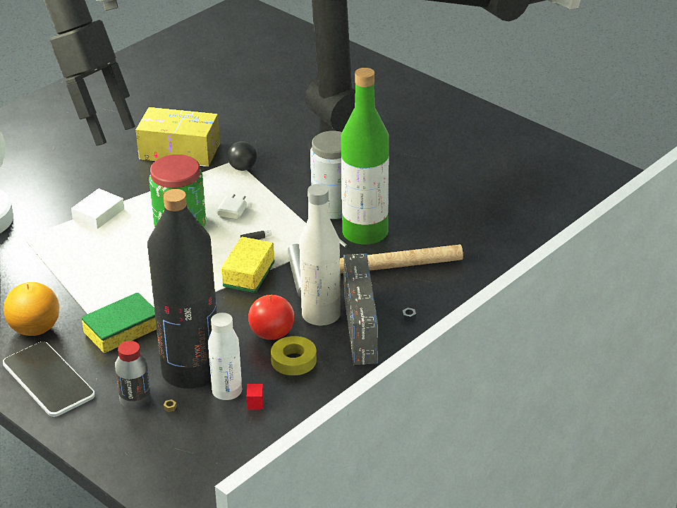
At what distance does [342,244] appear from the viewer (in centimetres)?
243.9

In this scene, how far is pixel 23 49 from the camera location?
181.70 inches

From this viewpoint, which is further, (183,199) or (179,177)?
(179,177)

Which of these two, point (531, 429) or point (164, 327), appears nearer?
point (164, 327)

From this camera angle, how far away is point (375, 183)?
93.51 inches

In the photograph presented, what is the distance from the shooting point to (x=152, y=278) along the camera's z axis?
2.077 metres

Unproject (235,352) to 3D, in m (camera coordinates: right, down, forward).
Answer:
(-0.145, 0.139, 2.107)

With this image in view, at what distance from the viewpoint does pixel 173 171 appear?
241.2 cm

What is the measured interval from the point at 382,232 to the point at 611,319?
395mm

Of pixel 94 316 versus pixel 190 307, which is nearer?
pixel 190 307

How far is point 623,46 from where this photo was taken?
458.5cm

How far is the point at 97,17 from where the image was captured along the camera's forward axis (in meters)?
4.778

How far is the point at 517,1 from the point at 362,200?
47.5cm

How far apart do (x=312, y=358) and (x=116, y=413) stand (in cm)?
29.6

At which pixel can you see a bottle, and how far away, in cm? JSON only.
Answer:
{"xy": [319, 262], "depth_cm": 220.7}

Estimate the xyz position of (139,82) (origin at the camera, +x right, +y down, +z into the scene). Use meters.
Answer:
(-0.383, -0.329, 2.869)

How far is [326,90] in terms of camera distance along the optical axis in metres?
2.530

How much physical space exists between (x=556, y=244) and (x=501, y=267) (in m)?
0.276

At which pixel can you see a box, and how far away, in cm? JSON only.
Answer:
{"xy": [360, 309], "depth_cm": 218.2}
